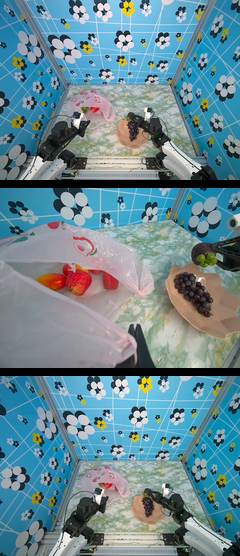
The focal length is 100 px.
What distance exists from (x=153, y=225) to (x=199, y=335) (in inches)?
25.29

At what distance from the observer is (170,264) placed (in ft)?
1.494

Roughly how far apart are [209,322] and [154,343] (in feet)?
0.617

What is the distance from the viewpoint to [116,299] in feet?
1.125

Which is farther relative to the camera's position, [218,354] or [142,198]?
[142,198]

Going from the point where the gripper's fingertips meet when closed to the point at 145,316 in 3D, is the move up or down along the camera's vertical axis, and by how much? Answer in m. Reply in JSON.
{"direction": "down", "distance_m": 0.068}

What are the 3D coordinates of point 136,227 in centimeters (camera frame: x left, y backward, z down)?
(-11.5, -63.4, -31.0)

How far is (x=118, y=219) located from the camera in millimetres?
634

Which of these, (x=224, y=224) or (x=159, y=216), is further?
(x=159, y=216)

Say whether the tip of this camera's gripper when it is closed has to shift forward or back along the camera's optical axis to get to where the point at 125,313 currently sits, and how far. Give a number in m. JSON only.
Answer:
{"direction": "forward", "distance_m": 0.223}

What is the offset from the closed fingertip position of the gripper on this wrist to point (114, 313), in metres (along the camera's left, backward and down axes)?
(0.025, -0.221, 0.055)

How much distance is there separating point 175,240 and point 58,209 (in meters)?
0.637

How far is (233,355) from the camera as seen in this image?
0.845 ft

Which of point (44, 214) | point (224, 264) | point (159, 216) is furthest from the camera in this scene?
point (159, 216)

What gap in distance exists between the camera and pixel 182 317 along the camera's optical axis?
0.313 m

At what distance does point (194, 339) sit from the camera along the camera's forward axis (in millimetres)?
278

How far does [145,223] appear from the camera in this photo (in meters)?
0.674

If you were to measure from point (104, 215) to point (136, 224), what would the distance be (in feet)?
0.707

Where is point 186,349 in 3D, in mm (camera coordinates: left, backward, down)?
(-186, -267, 184)

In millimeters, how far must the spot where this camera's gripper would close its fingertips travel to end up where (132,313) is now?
232

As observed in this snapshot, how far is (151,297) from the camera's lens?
351mm

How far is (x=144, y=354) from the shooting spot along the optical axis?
62 mm

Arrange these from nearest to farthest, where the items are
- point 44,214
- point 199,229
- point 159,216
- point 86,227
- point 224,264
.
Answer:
1. point 224,264
2. point 44,214
3. point 86,227
4. point 199,229
5. point 159,216

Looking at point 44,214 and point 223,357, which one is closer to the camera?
point 223,357

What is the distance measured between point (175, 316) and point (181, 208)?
803 mm

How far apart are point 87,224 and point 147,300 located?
0.513 m

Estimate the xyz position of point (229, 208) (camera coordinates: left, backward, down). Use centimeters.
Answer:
(-62.6, -47.1, -37.5)
